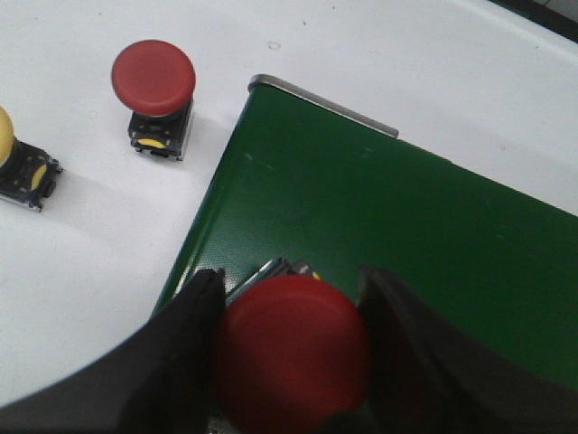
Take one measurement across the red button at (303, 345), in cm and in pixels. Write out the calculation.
Actual size ≈ 3.6 cm
Endpoints: (214, 345), (368, 345)
Size in pixels = 368 - 214 = 154 px
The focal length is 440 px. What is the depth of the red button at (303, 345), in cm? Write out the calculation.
Distance from the camera = focal length · actual size / size in pixels = 440 · 3.6 / 154 = 10.3 cm
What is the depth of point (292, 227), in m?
0.21
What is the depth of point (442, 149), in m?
0.32
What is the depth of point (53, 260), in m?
0.25
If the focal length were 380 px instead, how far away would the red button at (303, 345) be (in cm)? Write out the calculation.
Distance from the camera = focal length · actual size / size in pixels = 380 · 3.6 / 154 = 8.9 cm
